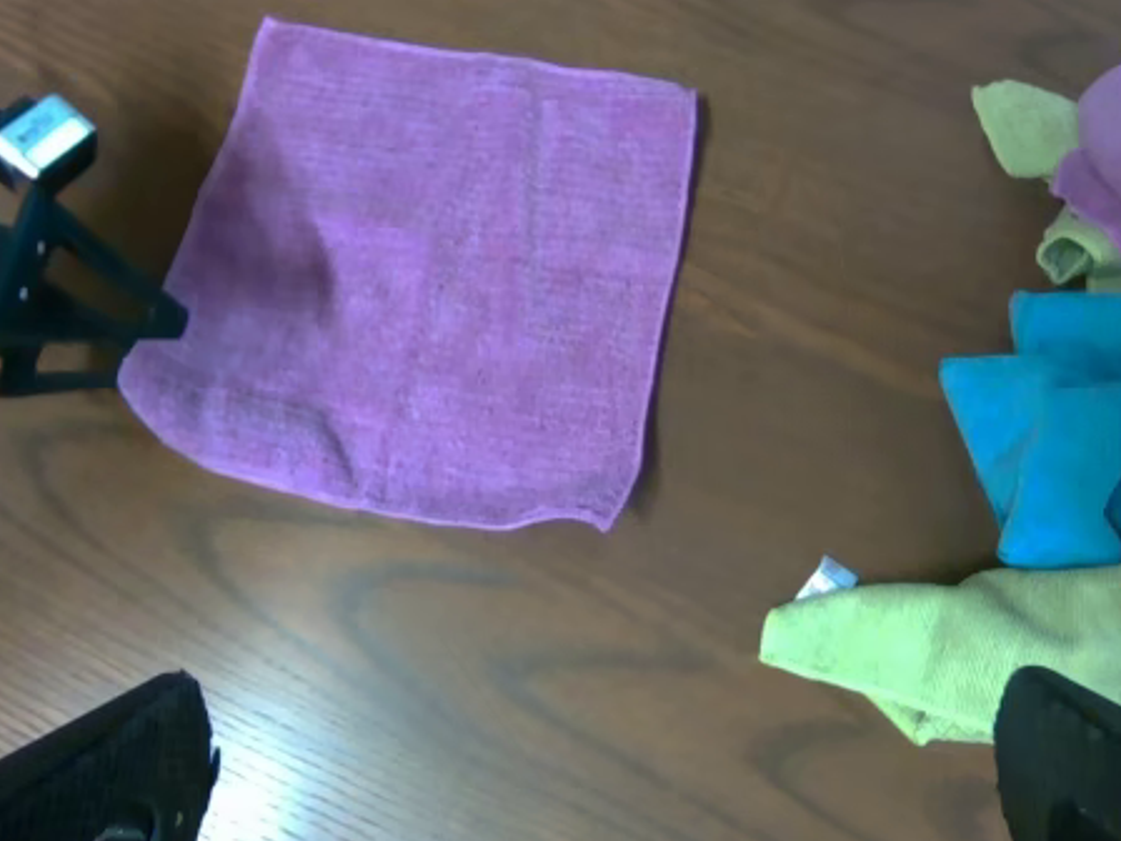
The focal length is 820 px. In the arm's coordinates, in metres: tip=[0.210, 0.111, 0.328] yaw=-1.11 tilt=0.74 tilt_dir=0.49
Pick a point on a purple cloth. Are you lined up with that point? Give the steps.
Purple cloth: pixel (424, 274)
Going straight down, the gripper lands at: (610, 702)
Gap right in the picture ≈ -0.111 m
Gap up in the picture ≈ 0.243 m
Picture right, in the arm's axes = (cos(yaw), sin(yaw)) = (cos(-1.11), sin(-1.11)) = (0.445, -0.896)
Picture up, in the arm's axes = (-sin(yaw), cos(yaw)) = (0.896, 0.445)
Move = gap right · picture right + gap up · picture up = -0.111 · (0.445, -0.896) + 0.243 · (0.896, 0.445) = (0.168, 0.208) m
New position = tip + move = (0.210, 0.111) + (0.168, 0.208) = (0.378, 0.319) m
Length of the move = √(0.168² + 0.208²) = 0.267 m
Lined up (within 0.02 m)? 0.267 ≥ 0.02, so no
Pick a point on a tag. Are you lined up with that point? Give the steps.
Tag: pixel (834, 576)
Going straight down, the gripper lands at: (610, 702)
Gap right in the picture ≈ 0.119 m
Gap up in the picture ≈ 0.065 m
Picture right, in the arm's axes = (cos(yaw), sin(yaw)) = (cos(-1.11), sin(-1.11)) = (0.445, -0.896)
Picture up, in the arm's axes = (-sin(yaw), cos(yaw)) = (0.896, 0.445)
Move = gap right · picture right + gap up · picture up = 0.119 · (0.445, -0.896) + 0.065 · (0.896, 0.445) = (0.111, -0.078) m
New position = tip + move = (0.210, 0.111) + (0.111, -0.078) = (0.321, 0.033) m
Length of the move = √(0.111² + (-0.078)²) = 0.136 m
Lined up (within 0.02 m)? 0.136 ≥ 0.02, so no
